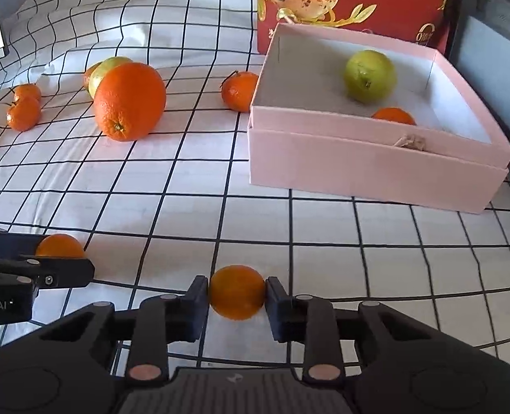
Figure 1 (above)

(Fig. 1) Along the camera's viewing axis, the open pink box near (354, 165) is 19.5 cm out.
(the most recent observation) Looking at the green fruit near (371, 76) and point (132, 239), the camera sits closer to point (132, 239).
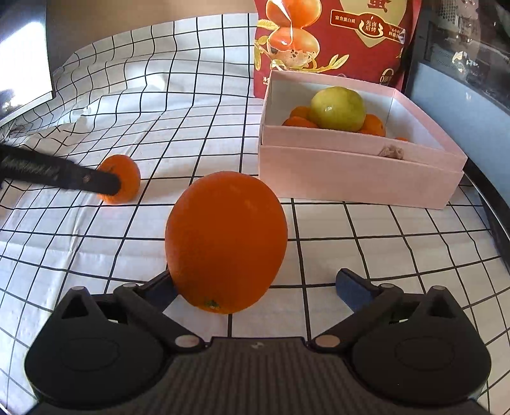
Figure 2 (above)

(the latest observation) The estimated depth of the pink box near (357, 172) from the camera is 18.1 cm.
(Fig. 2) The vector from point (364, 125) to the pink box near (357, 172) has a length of 10.4 cm.
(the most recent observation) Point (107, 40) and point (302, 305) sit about 56.9 cm from each other.
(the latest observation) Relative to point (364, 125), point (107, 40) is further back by 6.9 cm.
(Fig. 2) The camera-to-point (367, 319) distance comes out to 6.5 cm.
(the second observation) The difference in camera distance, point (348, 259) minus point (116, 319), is 9.2 cm.
